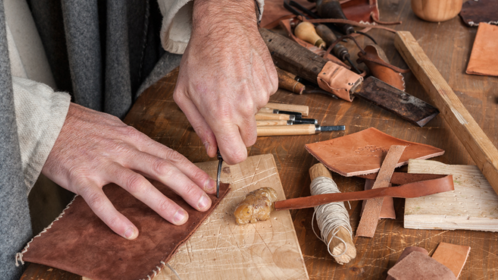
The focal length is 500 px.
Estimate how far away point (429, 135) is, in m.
0.660
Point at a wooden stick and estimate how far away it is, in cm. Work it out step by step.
Position in the image: (342, 232)
Opposite edges: (317, 164), (347, 261)
Size in pixels = √((347 − 317)² + (261 − 164)²) = 102 px
True size ≈ 10.4 cm
Distance = focal length × true size / size in pixels = 500 × 10.4 / 102 = 51.0 cm
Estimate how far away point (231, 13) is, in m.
0.598
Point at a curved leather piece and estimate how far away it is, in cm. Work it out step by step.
Position in the image: (372, 193)
Opposite edges: (274, 206), (453, 183)
Size in pixels = √((453 − 274)² + (206 − 183)²) = 180 px
True size ≈ 19.3 cm
Distance = focal length × true size / size in pixels = 500 × 19.3 / 180 = 53.6 cm
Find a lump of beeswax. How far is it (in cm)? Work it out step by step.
Position in the image: (255, 206)
Opposite edges: (236, 221), (276, 191)
Size in pixels = √((276 − 236)² + (221 − 191)²) = 50 px
True size ≈ 5.3 cm
Distance = focal length × true size / size in pixels = 500 × 5.3 / 50 = 53.0 cm
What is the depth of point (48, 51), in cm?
77.1
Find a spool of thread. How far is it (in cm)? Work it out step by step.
Position in the image: (332, 217)
Opposite edges: (316, 164), (345, 262)
Size in pixels = √((345 − 316)² + (262 − 164)²) = 102 px
True size ≈ 10.7 cm
Distance = focal length × true size / size in pixels = 500 × 10.7 / 102 = 52.5 cm
